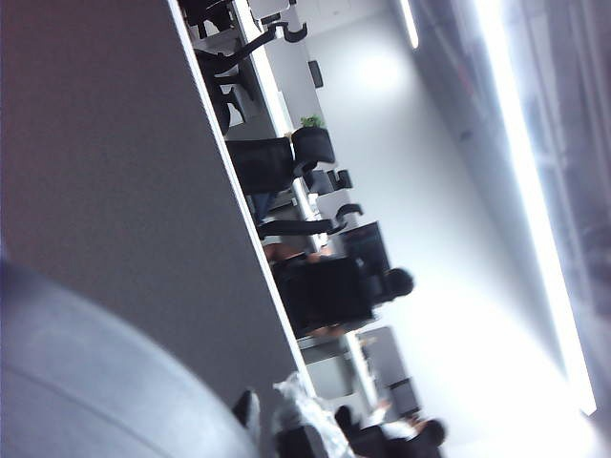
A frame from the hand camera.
what is distance of pixel 556,111 to the camera
Tell me briefly.
3.15 m or so.
What depth does the camera see pixel 352,208 at? Answer in a sentence.
I'd estimate 2.46 m.
What's the distance from my viewpoint to pixel 234,284? Answer in a sentence.
It's roughly 0.33 m from the lens.
